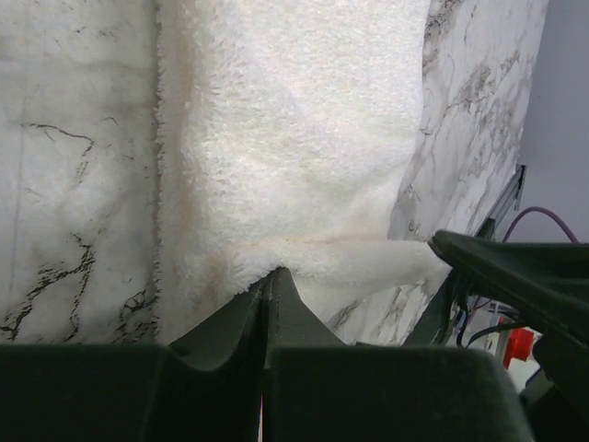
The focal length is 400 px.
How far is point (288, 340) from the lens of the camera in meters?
0.079

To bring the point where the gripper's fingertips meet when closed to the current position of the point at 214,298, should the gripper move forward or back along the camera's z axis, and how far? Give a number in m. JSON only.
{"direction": "back", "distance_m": 0.027}

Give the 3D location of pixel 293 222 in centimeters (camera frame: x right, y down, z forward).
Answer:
(-0.1, 0.1, 14.0)

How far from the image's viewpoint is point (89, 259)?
9.9 centimetres

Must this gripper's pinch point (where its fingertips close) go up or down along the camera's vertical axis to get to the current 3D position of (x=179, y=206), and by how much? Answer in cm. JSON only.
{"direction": "up", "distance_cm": 2.4}

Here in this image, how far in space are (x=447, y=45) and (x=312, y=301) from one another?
0.217 metres

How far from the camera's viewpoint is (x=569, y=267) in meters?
0.164

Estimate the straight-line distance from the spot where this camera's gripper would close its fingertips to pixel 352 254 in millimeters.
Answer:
40

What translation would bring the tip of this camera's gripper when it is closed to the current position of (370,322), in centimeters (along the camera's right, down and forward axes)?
(6.3, 5.1, 13.1)

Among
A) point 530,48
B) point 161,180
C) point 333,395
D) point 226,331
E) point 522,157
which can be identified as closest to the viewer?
point 333,395

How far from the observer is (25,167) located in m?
0.082

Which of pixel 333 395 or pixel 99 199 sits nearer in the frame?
pixel 333 395

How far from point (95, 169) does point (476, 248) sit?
0.133m

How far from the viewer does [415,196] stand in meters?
0.296

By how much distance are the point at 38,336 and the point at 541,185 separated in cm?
81.6

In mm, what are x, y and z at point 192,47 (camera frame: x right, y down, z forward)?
(-25, -43, 98)

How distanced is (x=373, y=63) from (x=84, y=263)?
0.128m

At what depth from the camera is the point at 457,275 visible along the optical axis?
0.473m

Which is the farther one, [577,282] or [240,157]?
[577,282]

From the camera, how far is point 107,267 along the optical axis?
0.340ft

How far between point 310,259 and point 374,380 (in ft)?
0.382

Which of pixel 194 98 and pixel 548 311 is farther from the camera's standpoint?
pixel 548 311

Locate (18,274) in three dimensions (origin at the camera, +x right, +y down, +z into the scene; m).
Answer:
(-0.061, 0.012, 0.086)

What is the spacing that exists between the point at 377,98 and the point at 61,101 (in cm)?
12.1

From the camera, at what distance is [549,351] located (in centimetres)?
17.6

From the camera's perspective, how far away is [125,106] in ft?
0.320

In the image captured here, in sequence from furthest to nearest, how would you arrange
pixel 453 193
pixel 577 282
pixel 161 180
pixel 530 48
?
pixel 530 48 → pixel 453 193 → pixel 577 282 → pixel 161 180
